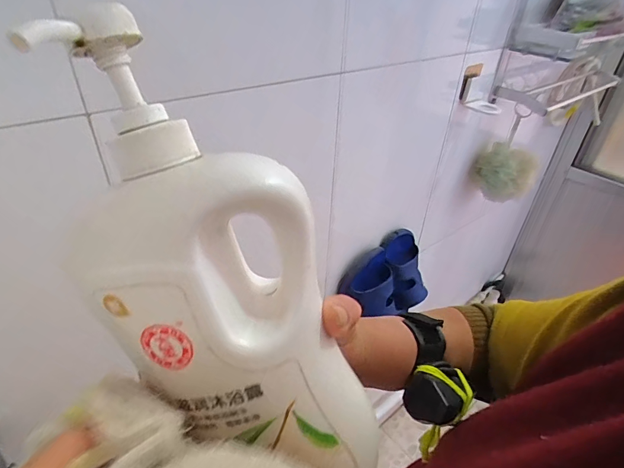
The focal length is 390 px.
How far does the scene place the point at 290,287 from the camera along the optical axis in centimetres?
19.0

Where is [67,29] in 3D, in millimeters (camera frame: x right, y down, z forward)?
(-88, -74, 148)

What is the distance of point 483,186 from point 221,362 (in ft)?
2.724

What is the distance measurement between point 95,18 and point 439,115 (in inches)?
35.76

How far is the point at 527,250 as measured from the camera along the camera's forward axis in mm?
1467

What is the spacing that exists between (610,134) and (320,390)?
1476mm

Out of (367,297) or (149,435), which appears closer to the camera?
(149,435)

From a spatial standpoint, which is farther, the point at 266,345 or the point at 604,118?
the point at 604,118

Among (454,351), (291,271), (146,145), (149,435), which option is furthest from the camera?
(454,351)

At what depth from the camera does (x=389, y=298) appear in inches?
29.53

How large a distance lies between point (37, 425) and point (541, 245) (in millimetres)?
1558

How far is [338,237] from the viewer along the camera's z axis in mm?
1430

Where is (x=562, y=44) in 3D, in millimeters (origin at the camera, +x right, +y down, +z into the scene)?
(481, -362, 732)

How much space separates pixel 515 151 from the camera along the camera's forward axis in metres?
0.851

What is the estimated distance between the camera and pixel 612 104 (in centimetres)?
113.3

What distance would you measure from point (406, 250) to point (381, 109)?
350mm

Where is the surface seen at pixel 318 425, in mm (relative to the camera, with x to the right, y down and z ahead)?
(4, 99, 197)

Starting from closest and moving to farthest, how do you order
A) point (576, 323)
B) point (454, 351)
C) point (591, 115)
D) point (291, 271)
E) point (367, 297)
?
point (291, 271) → point (576, 323) → point (454, 351) → point (367, 297) → point (591, 115)

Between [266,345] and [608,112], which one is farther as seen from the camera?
[608,112]

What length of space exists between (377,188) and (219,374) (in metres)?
1.152

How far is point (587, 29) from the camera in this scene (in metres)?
0.735

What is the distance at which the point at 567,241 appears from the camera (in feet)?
4.631

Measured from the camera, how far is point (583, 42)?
0.762 meters
